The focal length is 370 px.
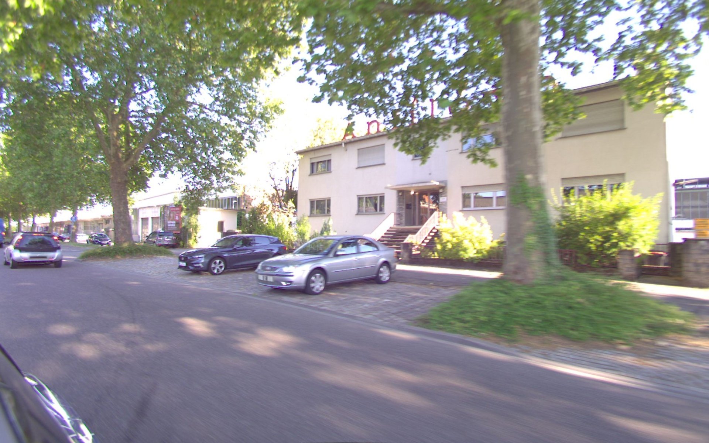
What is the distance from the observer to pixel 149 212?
65063mm

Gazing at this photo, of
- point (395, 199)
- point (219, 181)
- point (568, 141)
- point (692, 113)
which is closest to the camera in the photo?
point (692, 113)

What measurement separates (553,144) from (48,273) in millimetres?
21288

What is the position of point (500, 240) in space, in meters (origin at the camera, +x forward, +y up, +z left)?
(15.26, -0.83, -6.26)

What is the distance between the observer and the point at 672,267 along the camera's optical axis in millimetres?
13280

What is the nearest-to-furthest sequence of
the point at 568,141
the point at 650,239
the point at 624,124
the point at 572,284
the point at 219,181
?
the point at 572,284
the point at 650,239
the point at 624,124
the point at 568,141
the point at 219,181

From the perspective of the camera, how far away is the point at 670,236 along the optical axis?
48.2 feet

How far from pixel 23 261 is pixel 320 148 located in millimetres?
18981

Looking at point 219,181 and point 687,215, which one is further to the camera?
point 219,181

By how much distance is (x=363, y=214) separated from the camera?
83.1 ft

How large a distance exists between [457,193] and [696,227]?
438 inches

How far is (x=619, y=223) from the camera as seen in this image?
39.5 ft

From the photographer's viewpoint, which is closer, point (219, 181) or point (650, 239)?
point (650, 239)

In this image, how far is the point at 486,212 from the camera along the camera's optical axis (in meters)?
19.7

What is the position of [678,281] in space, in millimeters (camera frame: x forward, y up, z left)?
(11244, -1814, -10043)

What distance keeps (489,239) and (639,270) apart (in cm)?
477

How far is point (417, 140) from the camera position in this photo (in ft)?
46.7

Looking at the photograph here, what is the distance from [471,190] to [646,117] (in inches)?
313

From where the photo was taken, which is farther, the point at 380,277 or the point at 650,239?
the point at 650,239

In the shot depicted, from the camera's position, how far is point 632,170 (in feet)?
51.1

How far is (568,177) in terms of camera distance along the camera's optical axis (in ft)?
56.5

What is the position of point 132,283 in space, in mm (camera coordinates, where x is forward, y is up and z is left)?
(9924, -1660, 5847)

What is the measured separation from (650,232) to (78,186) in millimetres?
44537
